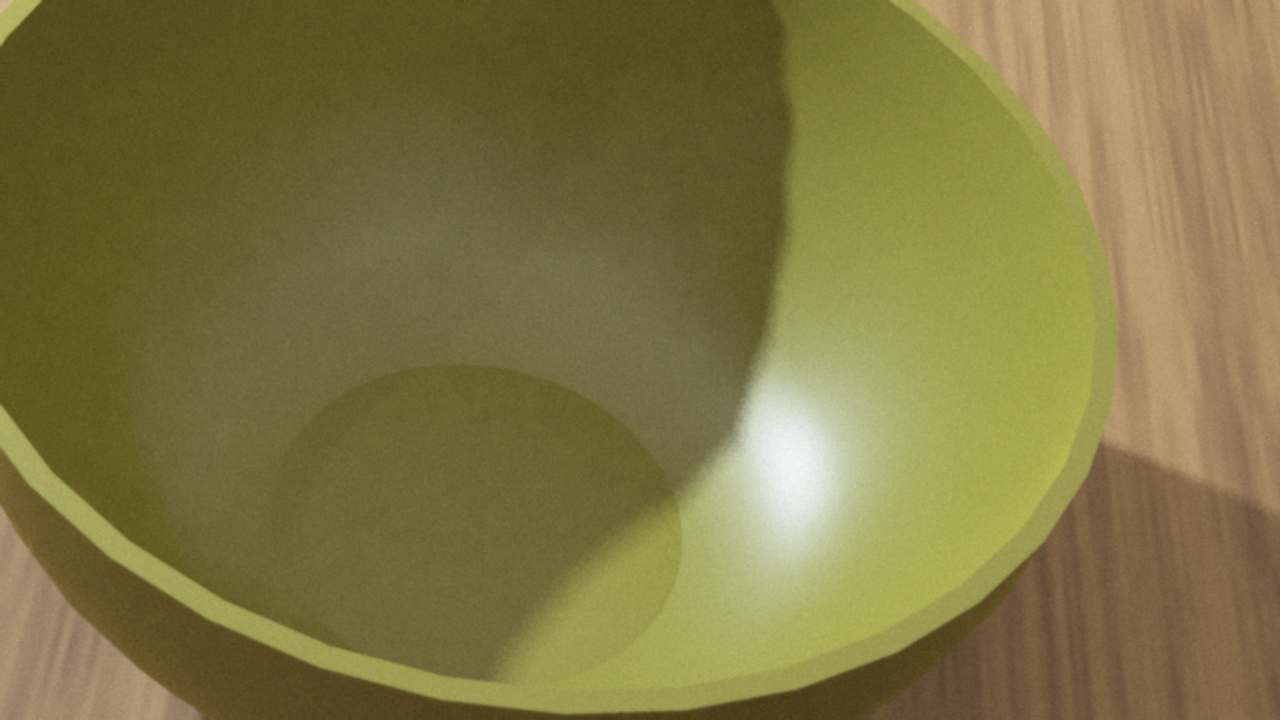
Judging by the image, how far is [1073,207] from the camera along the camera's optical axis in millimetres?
332

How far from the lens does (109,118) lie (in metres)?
0.347

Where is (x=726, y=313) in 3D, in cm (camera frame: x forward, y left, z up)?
(38.0, -1.3, 0.7)

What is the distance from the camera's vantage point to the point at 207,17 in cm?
35.6

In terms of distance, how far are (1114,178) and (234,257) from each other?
0.165 meters

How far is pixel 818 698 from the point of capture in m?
0.275

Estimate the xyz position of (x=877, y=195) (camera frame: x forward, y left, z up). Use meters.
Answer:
(0.367, -0.036, 0.025)

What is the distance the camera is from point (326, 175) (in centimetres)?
37.6

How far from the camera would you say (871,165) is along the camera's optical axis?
0.367 metres

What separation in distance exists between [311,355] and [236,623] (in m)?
0.113

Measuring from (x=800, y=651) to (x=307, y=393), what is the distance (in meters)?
0.086

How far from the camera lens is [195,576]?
0.337 m

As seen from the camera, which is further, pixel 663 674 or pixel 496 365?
pixel 496 365

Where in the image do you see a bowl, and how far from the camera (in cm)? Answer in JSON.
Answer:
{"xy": [535, 349], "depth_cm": 38.1}

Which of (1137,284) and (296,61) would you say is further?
(1137,284)

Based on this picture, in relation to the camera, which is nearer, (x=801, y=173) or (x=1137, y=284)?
(x=801, y=173)

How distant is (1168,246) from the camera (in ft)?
1.414

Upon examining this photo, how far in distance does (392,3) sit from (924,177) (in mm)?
85
